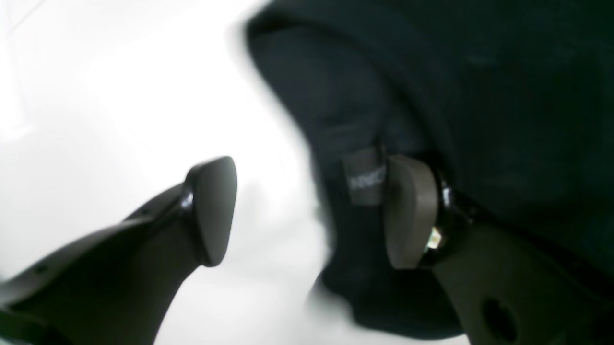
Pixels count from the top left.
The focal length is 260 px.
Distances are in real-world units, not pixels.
The distance from the spot at 215,146 to the spot at 43,145 is 23.9 cm.
The picture puts the spot at 14,95 at a depth of 28.1 cm.
Measured in 3D, the distance from the spot at 14,95 to the spot at 18,139 is 4.9 cm.
The camera is separated from the spot at 43,145 by 29.0 cm.
The z-distance from the camera to the spot at 18,139 is 29.2 cm.
